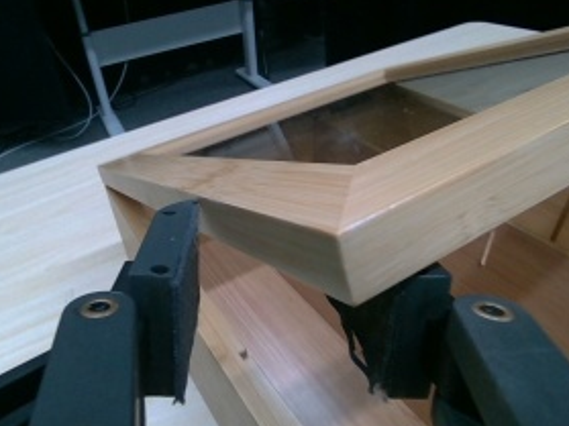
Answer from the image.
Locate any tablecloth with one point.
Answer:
I don't see the tablecloth anywhere in the frame.
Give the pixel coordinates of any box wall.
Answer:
(247, 329)
